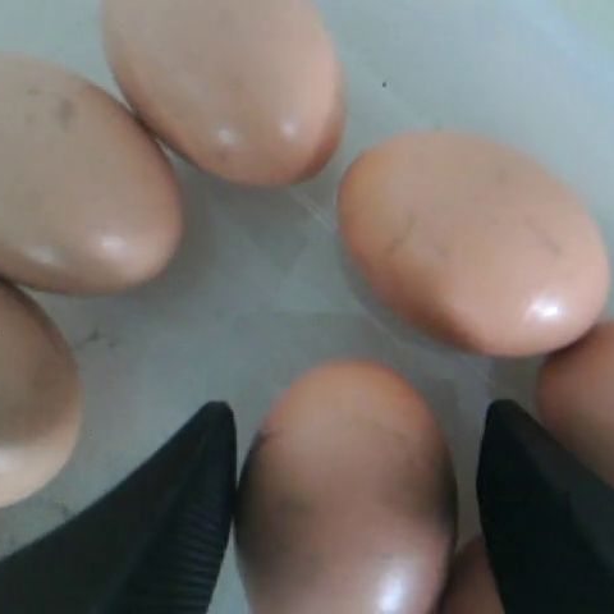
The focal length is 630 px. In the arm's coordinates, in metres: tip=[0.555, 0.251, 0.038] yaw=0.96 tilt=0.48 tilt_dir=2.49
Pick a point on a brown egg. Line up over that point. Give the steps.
Brown egg: at (348, 508)
Going straight down, the gripper lands at: (367, 448)
Error right in the image ~ -0.003 m
Error up in the image ~ -0.007 m
Image right, in the arm's axes = (cos(yaw), sin(yaw)) = (cos(0.96), sin(0.96)) = (0.574, 0.819)
Image up, in the arm's axes = (-sin(yaw), cos(yaw)) = (-0.819, 0.574)
Move = error right * image right + error up * image up = -0.003 * (0.574, 0.819) + (-0.007) * (-0.819, 0.574) = (0.004, -0.006) m
Goal = tip + move = (0.555, 0.251) + (0.004, -0.006) = (0.559, 0.245) m
Distance to move = sqrt(0.004**2 + (-0.006)**2) = 0.007 m
Lined up before moving (within 0.02 m)? 0.007 < 0.02, so yes
